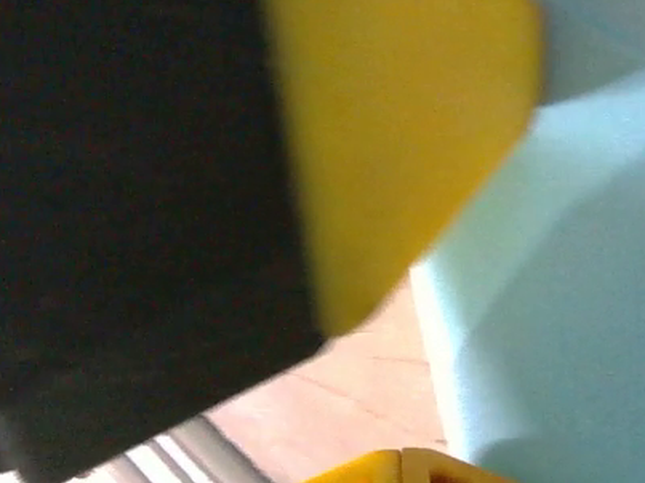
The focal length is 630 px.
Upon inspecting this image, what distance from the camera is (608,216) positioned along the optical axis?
0.071m

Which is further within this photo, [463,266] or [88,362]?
[463,266]

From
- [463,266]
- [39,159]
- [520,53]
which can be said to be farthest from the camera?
[463,266]

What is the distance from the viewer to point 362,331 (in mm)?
115

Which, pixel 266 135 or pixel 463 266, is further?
pixel 463 266

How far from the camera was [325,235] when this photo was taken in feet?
0.175

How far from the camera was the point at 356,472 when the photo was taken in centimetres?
8.3

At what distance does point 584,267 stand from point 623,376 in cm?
1.5

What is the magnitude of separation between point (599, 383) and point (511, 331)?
0.045 ft

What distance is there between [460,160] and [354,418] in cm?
7.8

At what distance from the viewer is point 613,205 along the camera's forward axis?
70 mm

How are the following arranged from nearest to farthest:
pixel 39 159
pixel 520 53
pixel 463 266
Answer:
pixel 39 159 → pixel 520 53 → pixel 463 266

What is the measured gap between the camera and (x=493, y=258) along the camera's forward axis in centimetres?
8.6

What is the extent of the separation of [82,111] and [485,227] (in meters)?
0.056

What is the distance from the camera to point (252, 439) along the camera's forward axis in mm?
164

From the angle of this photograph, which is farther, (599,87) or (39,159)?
(599,87)

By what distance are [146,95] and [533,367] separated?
6.5 centimetres

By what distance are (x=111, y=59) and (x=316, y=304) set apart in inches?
1.00

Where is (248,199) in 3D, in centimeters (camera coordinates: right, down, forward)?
(-0.6, -0.3, 5.0)

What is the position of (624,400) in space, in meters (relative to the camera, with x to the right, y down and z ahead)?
(0.039, 0.021, 0.078)

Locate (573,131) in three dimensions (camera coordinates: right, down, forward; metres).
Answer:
(0.030, -0.013, 0.072)

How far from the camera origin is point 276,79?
4.7 centimetres

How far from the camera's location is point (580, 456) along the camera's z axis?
0.086m
